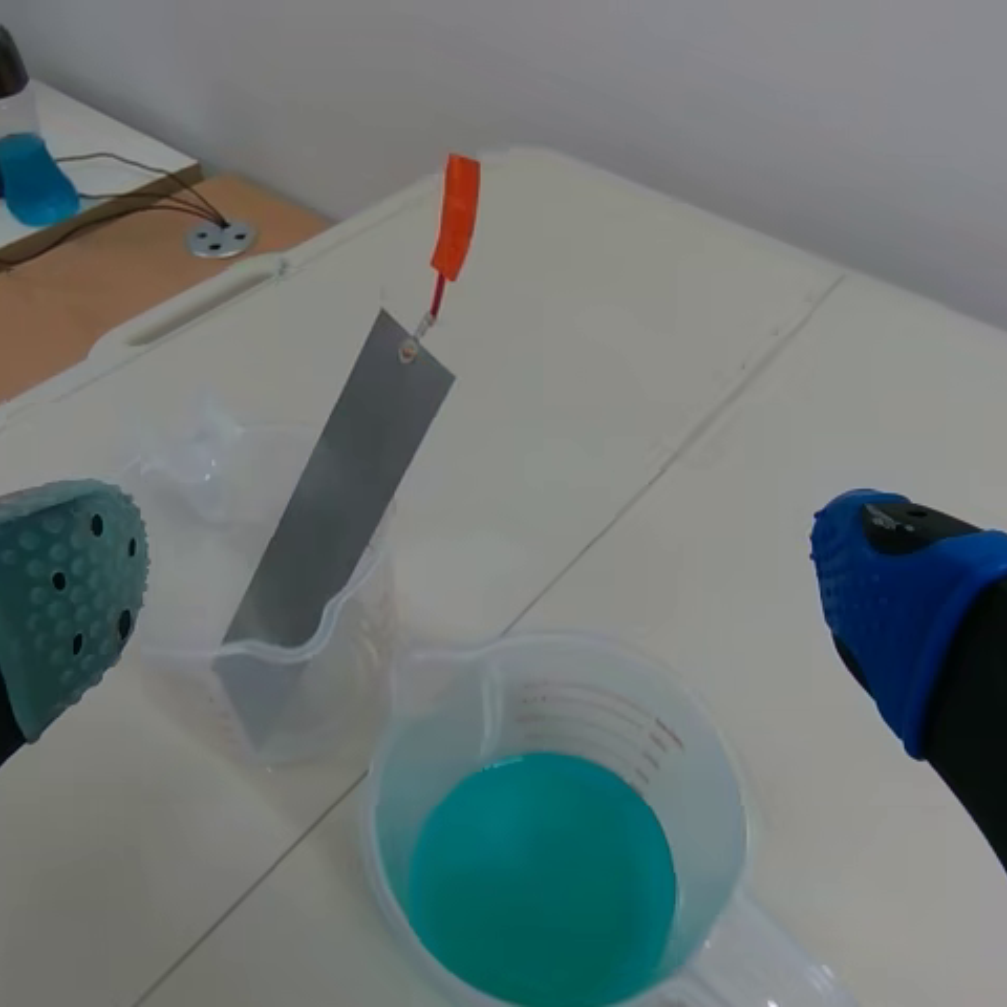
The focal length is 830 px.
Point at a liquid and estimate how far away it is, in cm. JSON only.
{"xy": [36, 189], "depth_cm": 87.0}
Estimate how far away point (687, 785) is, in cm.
23.6
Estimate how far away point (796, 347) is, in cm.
46.1
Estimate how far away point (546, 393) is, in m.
0.43
